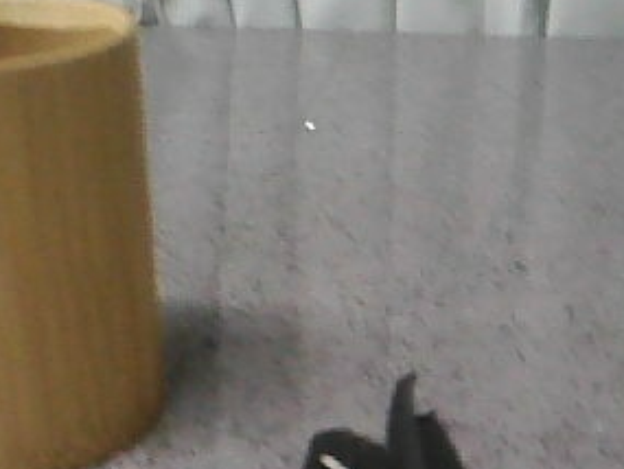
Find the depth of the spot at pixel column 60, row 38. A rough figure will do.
approx. 13 inches
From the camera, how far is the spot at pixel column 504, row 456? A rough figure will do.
approx. 13 inches
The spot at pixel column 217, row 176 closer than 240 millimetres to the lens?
no
